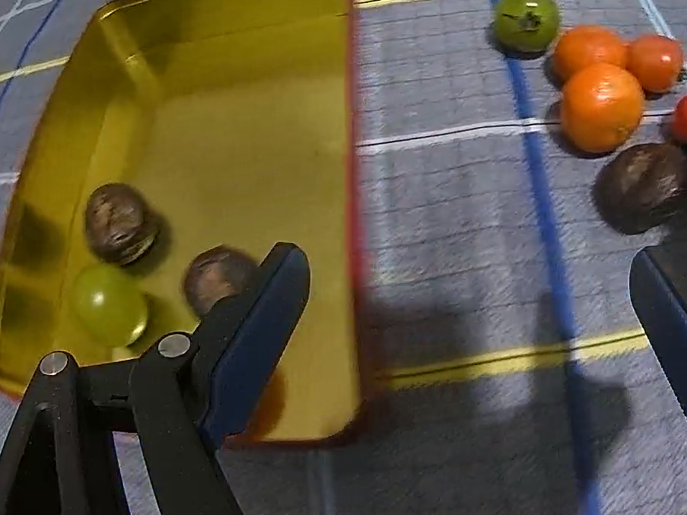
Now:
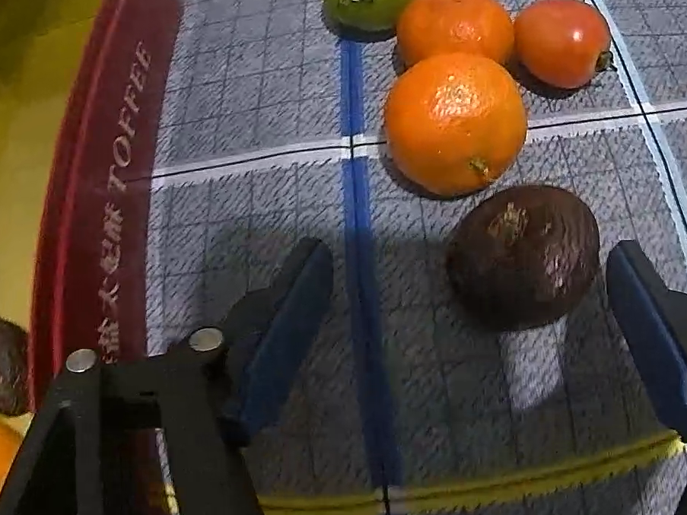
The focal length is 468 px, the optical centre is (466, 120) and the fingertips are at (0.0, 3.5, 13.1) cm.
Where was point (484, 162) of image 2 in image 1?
[622, 128]
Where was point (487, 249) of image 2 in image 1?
[630, 175]
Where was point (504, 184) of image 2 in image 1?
[628, 146]
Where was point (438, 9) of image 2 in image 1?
[586, 38]
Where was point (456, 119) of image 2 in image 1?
[611, 101]
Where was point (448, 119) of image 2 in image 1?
[606, 100]
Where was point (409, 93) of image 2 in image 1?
[579, 86]
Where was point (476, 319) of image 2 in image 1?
[617, 228]
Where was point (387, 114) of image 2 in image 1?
[557, 102]
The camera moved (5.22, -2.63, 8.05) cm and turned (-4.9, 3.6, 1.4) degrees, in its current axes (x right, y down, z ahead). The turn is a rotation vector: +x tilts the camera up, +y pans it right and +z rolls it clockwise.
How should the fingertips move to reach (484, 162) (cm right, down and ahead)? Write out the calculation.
Same point in image 1: (622, 128)
Lens distortion: too large to triangulate
Depth by eye ≈ 12.3 cm
Right of the camera = (x − centre x) × depth ÷ focal length = (484 − 466) × 12.3 ÷ 468 = 0.5 cm
Down from the camera = (y − centre y) × depth ÷ focal length = (162 − 120) × 12.3 ÷ 468 = 1.1 cm
From the fingertips = (right, down, depth) − fingertips = (0.5, 1.1, 12.3) − (0.0, 3.5, 13.1) = (0.5, -2.4, -0.8) cm
Would the fingertips close on that exact spot? no
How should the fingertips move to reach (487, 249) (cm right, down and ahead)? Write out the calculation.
Same point in image 1: (630, 175)
Lens distortion: small
With the camera's turn undone = (630, 175) rotated by (4.9, -3.6, -1.4) degrees = (598, 130)
Shift in y = 130 − 249 = -119 px
Pixels from centre = 130 − 120 = 10 px
Depth = (focal length × move down − pixels from centre × move ahead) ÷ shift = (468 × (-2.63) − 10 × 8.05) ÷ (-119) = (-1230.84 − 80.5) ÷ (-119) = -1311.34 ÷ (-119) = 11.0 cm
Right of the camera = (x − centre x) × depth ÷ focal length = (487 − 466) × 11.0 ÷ 468 = 0.5 cm
Down from the camera = (y − centre y) × depth ÷ focal length = (249 − 120) × 11.0 ÷ 468 = 3.0 cm
From the fingertips = (right, down, depth) − fingertips = (0.5, 3.0, 11.0) − (0.0, 3.5, 13.1) = (0.5, -0.5, -2.1) cm
Would the fingertips close on that exact spot? yes
